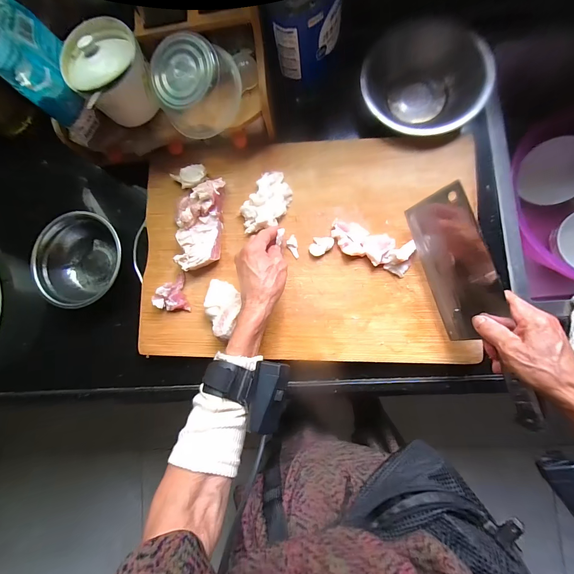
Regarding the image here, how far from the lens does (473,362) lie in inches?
15.72

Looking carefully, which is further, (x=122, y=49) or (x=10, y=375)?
(x=10, y=375)

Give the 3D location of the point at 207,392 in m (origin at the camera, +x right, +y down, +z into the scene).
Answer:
(-0.084, 0.112, 0.313)

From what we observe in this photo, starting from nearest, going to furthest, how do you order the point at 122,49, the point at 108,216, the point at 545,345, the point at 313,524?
the point at 545,345 → the point at 313,524 → the point at 122,49 → the point at 108,216

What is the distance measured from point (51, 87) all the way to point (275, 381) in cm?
44.6

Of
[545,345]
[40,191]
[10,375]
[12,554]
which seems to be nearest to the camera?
[545,345]

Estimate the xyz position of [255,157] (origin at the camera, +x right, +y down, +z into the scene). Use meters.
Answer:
(-0.050, -0.208, 0.470)

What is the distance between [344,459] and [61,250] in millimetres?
550

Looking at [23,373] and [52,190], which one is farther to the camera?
[52,190]

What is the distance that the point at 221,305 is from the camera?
0.42 m

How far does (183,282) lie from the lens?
455 mm

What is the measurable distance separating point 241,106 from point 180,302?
0.30 meters

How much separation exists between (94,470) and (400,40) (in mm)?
2136

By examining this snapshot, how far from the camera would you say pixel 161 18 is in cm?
38.4

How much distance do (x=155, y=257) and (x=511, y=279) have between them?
53.9 cm

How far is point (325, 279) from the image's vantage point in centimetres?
43.4

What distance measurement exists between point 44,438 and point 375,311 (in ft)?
5.72

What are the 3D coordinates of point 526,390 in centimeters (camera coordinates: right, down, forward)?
(25.2, 10.9, 30.9)

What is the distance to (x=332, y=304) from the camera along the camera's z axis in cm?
43.0

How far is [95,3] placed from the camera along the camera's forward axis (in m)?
0.38

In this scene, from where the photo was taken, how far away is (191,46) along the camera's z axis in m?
0.36

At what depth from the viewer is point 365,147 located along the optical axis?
0.45 metres

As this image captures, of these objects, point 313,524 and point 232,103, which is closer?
point 313,524
